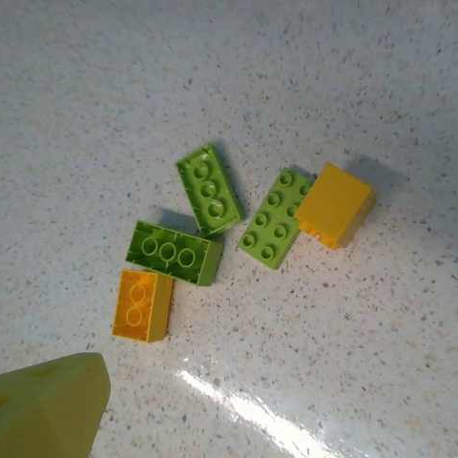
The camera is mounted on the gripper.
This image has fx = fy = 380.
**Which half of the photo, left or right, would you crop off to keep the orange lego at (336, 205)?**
left

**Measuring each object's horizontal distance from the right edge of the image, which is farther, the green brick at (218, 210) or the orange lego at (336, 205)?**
the green brick

